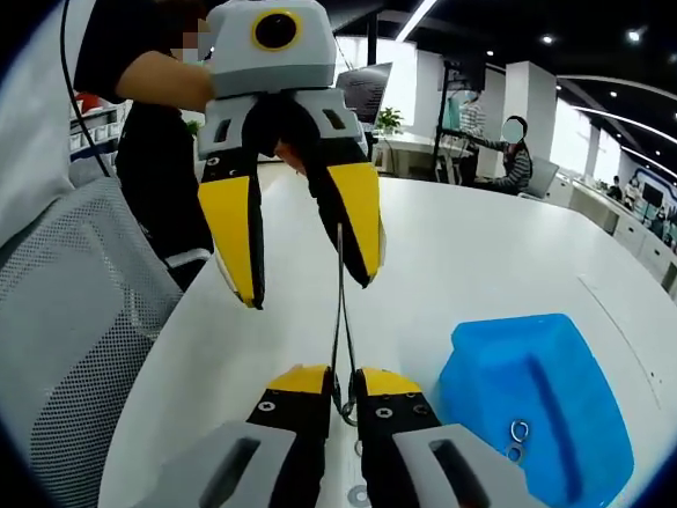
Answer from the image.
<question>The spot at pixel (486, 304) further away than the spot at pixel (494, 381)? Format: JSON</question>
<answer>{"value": true}</answer>
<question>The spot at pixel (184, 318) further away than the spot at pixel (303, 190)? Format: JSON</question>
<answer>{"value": false}</answer>
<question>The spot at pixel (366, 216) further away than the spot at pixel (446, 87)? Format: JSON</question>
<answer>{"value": false}</answer>
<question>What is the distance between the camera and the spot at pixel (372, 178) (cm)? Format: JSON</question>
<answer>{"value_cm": 10}</answer>
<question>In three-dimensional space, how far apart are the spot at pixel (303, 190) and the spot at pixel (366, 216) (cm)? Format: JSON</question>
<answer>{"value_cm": 46}</answer>
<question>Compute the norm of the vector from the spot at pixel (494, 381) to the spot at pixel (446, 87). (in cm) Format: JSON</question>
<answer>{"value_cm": 198}</answer>
